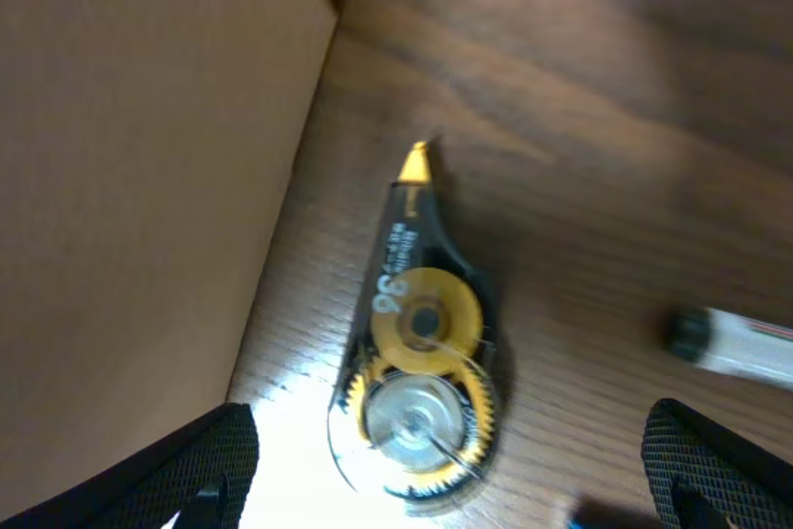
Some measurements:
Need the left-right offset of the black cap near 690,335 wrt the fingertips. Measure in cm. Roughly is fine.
Right by 6 centimeters
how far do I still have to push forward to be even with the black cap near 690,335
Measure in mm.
34 millimeters
